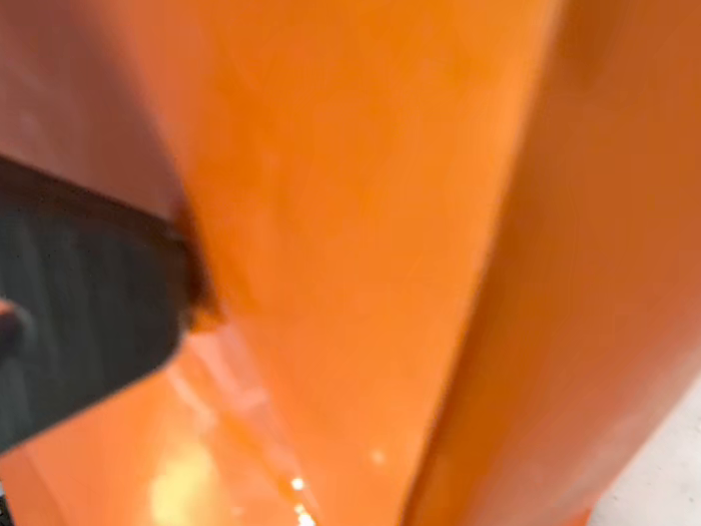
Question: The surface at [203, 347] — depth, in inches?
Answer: 3.2 inches, roughly.

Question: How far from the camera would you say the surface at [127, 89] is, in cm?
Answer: 7.5 centimeters.

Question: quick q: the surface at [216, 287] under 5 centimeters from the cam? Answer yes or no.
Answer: no

